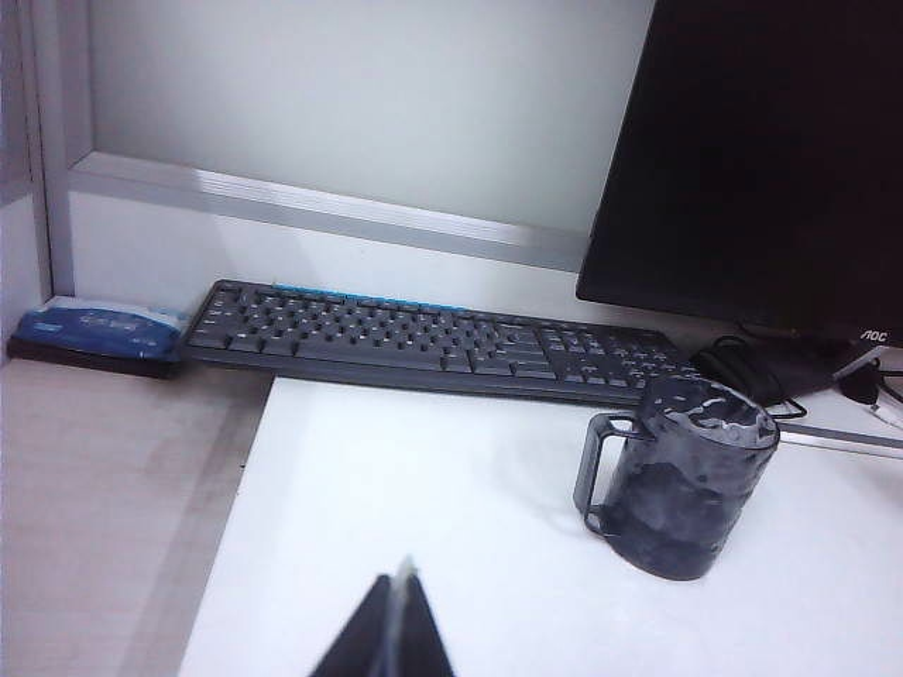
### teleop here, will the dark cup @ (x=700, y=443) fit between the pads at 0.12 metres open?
yes

